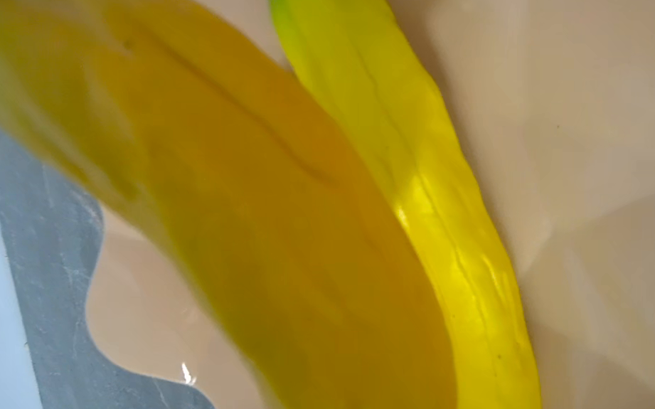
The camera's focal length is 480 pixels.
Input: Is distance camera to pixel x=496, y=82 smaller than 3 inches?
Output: no
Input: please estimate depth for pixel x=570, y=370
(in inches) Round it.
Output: 6 inches
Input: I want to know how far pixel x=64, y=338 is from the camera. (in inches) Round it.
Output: 17 inches
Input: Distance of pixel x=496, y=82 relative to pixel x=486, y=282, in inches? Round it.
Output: 2 inches
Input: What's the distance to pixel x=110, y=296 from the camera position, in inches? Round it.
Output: 8 inches
